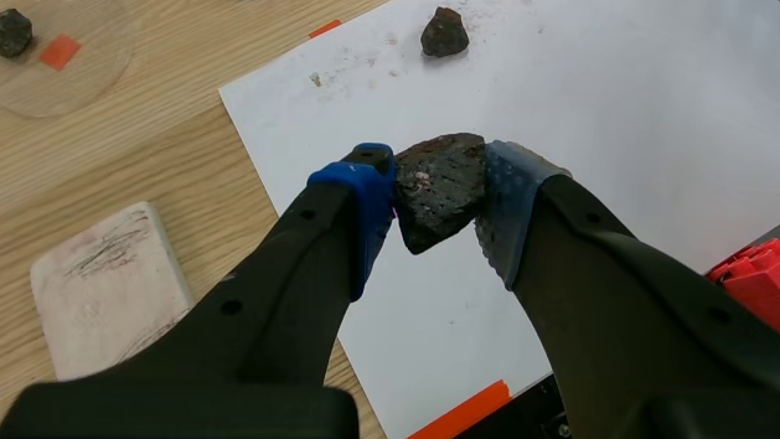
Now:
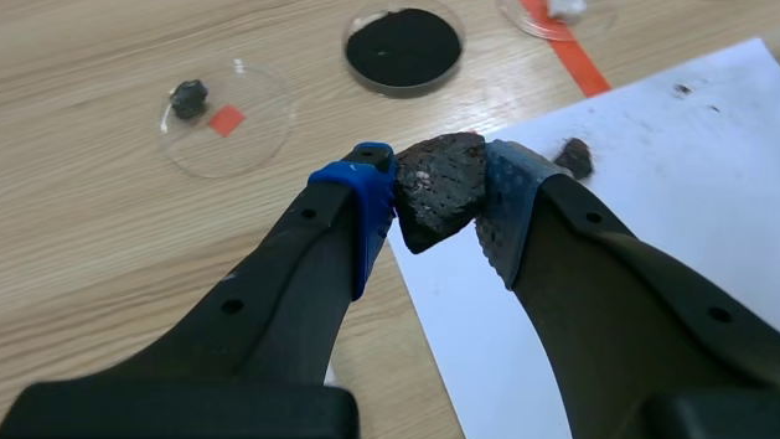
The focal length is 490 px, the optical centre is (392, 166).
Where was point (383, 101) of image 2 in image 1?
[236, 3]
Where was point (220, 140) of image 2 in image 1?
[54, 75]
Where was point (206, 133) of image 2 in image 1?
[38, 69]
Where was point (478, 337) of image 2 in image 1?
hidden
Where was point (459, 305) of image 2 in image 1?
hidden
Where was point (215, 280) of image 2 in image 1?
[60, 226]
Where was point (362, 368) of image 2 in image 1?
hidden
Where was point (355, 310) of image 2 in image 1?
[216, 231]
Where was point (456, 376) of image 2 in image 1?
hidden
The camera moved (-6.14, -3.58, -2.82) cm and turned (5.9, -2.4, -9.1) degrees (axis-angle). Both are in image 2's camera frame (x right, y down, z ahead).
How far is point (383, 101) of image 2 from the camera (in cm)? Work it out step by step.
Match in image 1: (236, 3)
Lens distortion: small
Without the rotation = (236, 3) rotated by (-5.9, 2.4, 9.1) degrees = (285, 39)
Disparity in x = 285 - 383 = -98 px
Pixels from centre = 285 - 392 = -107 px
Depth = (focal length * move right - pixels from centre * move ahead) / disparity = (490 * (-6.14) - (-107) * (-2.82)) / (-98) = (-3008.6 - 301.74) / (-98) = -3310.34 / (-98) = 33.8 cm
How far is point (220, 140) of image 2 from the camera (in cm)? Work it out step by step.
Match in image 1: (54, 75)
Lens distortion: small
Without the rotation = (54, 75) rotated by (-5.9, 2.4, 9.1) degrees = (103, 80)
Disparity in x = 103 - 220 = -117 px
Pixels from centre = 103 - 392 = -289 px
Depth = (focal length * move right - pixels from centre * move ahead) / disparity = (490 * (-6.14) - (-289) * (-2.82)) / (-117) = (-3008.6 - 814.98) / (-117) = -3823.58 / (-117) = 32.7 cm
